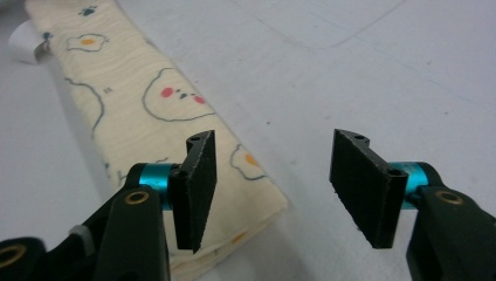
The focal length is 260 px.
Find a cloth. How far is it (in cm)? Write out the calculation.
Pixel: (145, 110)
Opposite edges: (98, 149), (188, 82)
Span in pixels = √((188 - 98)² + (149 - 82)²) = 112 px
Physical span ≈ 6.9 cm
Distance = focal length · physical span / span in pixels = 260 · 6.9 / 112 = 16.0 cm
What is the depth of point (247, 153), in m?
0.14
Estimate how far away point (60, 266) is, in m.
0.06
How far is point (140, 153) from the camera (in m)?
0.15
